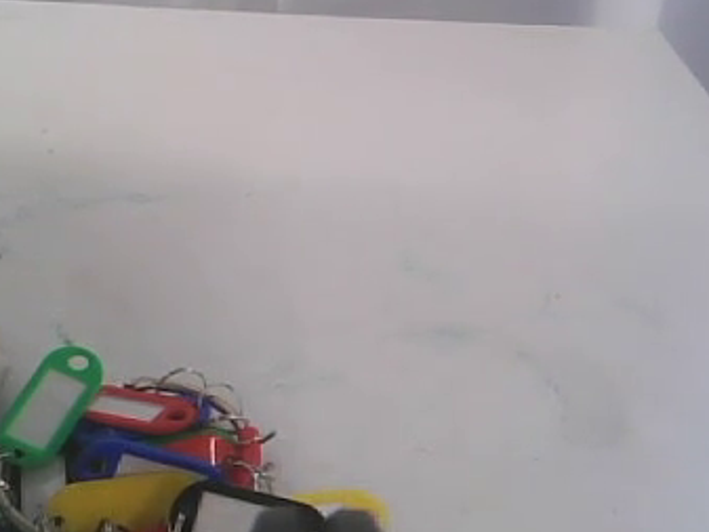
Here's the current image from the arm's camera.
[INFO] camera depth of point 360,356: 407 mm
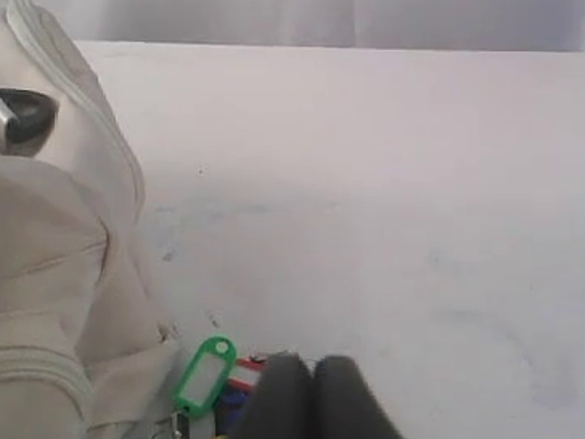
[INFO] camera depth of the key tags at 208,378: 436 mm
